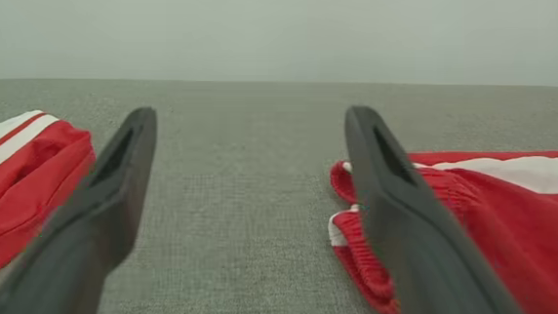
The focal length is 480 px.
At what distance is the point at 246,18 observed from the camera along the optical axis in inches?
22.94

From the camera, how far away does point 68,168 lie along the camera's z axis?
0.278 meters

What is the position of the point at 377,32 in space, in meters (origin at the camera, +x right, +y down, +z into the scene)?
(0.127, -0.162, 0.616)

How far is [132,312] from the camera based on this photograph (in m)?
0.229

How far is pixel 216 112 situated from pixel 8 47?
34.9 centimetres

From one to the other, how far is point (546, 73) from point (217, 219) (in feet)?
1.942

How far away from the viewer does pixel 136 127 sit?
3.84 inches

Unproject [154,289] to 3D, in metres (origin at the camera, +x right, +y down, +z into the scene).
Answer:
(-0.061, 0.063, 0.239)

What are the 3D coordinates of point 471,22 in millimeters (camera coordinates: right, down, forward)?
(253, -176, 626)

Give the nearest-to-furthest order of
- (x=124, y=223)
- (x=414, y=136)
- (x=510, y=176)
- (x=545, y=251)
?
1. (x=124, y=223)
2. (x=545, y=251)
3. (x=510, y=176)
4. (x=414, y=136)

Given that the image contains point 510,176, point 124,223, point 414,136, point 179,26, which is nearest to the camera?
point 124,223

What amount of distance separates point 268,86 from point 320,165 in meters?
0.139

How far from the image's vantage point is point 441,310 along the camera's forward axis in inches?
2.70

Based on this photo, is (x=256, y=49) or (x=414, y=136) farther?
(x=256, y=49)

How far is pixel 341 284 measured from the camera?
0.825ft

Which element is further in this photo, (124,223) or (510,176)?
(510,176)

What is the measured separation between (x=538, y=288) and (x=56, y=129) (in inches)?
10.64

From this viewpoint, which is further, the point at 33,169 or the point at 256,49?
the point at 256,49

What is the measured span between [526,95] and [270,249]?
0.347 meters

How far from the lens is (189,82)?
0.445 m

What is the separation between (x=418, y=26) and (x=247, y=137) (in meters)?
0.369

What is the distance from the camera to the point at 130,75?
23.64 inches

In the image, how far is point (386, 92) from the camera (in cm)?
46.6
